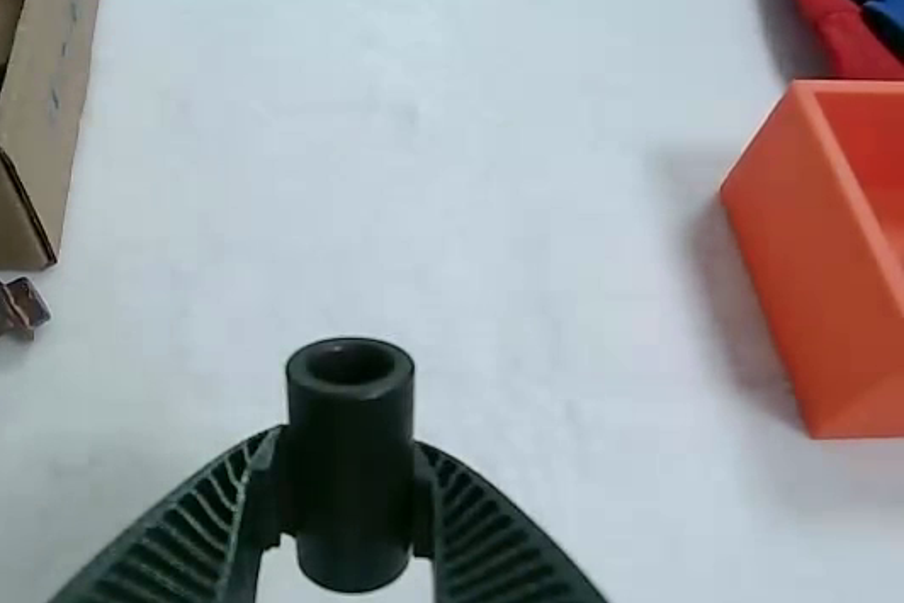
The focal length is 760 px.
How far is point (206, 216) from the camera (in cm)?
26.4
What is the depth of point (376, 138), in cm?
28.8
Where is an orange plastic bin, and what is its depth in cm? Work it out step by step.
Location: (818, 260)
Opposite edges: (812, 80), (812, 437)
Size in pixels = 437 - 80 = 357 px
Actual size ≈ 11.3 cm
Distance from the camera = focal length · actual size / size in pixels = 760 · 11.3 / 357 = 24.1 cm
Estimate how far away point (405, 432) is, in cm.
12.5
